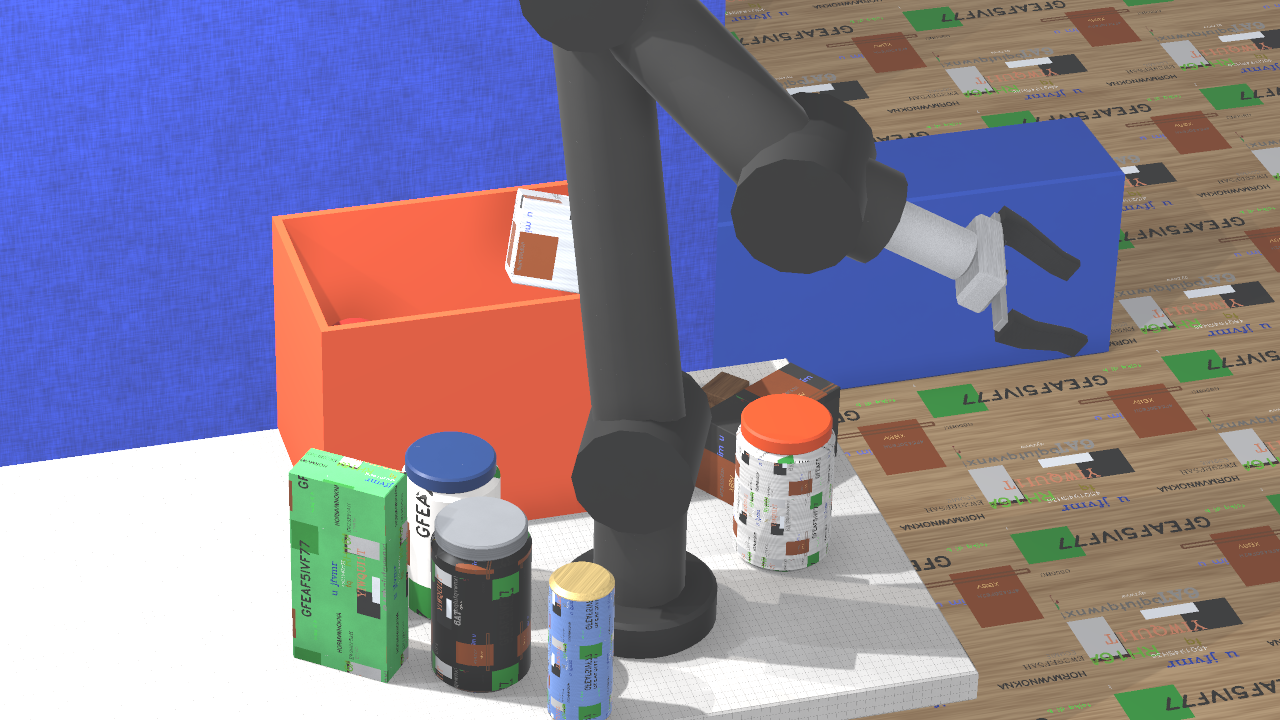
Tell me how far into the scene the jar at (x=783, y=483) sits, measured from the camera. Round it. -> 3.6 m
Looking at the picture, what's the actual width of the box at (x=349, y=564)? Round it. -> 0.1 m
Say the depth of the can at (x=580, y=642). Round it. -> 3.4 m
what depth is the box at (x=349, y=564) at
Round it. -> 3.4 m
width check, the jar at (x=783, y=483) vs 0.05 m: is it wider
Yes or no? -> Yes
